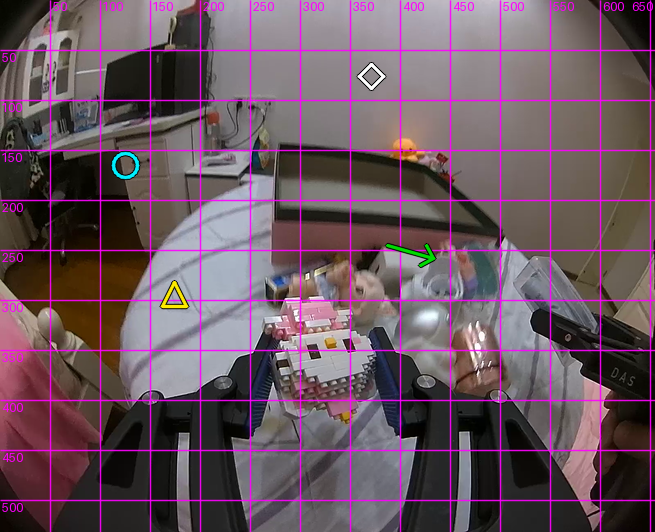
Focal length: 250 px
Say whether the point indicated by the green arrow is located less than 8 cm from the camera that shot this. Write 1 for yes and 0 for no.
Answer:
0
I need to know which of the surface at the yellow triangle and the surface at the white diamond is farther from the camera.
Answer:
the surface at the white diamond
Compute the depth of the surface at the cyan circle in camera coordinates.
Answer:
86 cm
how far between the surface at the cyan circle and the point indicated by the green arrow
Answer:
131 cm
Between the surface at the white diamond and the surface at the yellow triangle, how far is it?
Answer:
143 cm
